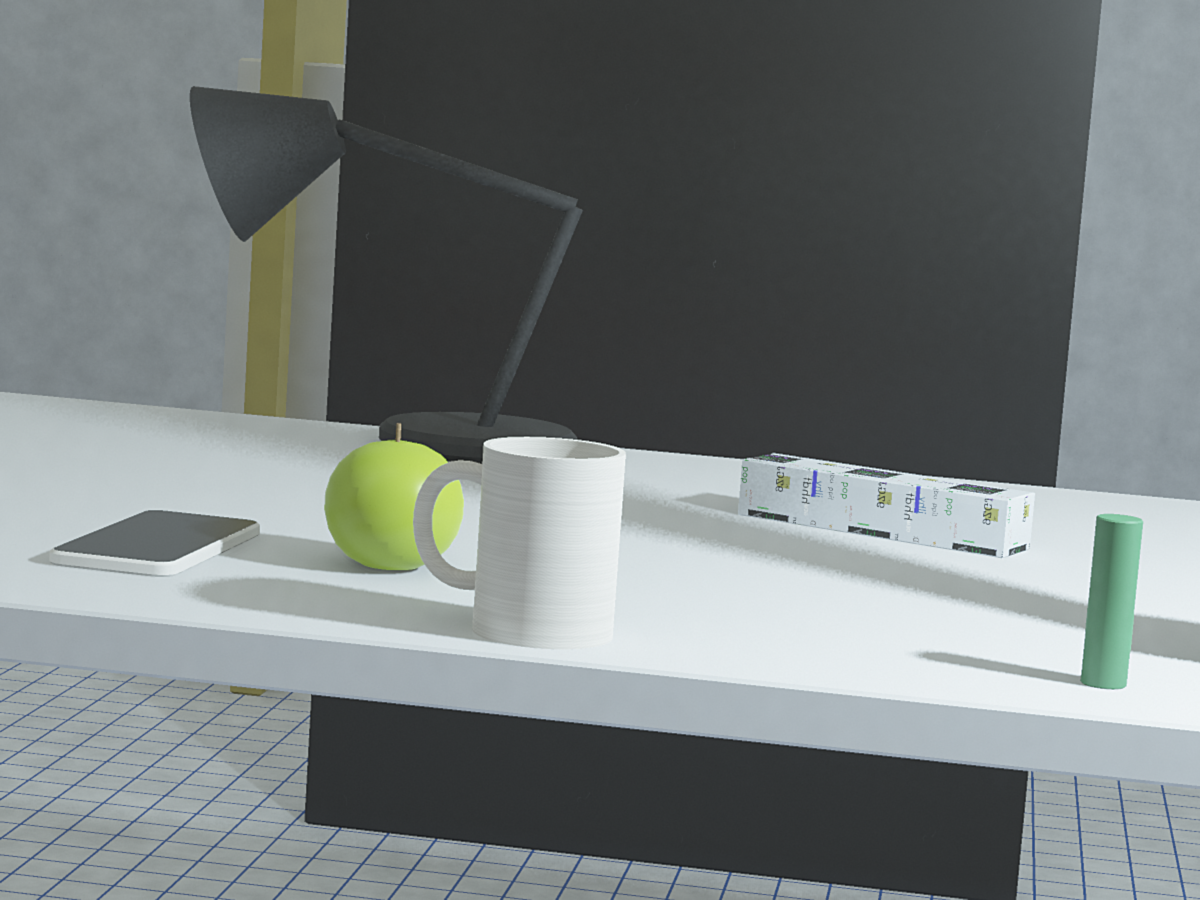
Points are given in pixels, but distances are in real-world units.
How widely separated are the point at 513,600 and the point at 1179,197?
3.459 m

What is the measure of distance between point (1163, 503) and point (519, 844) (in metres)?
1.289

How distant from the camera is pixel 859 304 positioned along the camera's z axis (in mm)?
2863

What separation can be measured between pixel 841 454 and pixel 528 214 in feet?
1.437

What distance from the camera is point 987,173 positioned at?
111.14 inches

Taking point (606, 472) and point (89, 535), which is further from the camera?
point (89, 535)

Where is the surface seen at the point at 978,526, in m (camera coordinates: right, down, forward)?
(0.236, 0.048, 1.628)

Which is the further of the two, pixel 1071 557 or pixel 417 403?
pixel 417 403

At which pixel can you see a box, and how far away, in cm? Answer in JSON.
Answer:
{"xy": [887, 504], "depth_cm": 165.9}

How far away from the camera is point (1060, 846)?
317.1cm

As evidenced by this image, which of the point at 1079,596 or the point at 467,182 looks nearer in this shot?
the point at 1079,596

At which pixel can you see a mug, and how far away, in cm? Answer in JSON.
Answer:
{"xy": [536, 540], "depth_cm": 127.6}

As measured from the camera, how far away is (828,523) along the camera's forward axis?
168.2cm

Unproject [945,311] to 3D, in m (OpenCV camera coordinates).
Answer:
(0.377, -0.151, 2.849)

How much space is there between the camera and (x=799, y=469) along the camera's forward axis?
1.689 metres

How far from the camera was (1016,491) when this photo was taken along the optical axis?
1.653m

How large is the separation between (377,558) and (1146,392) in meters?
3.343

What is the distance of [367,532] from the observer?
1.419m

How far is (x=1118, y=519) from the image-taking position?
127.2 cm
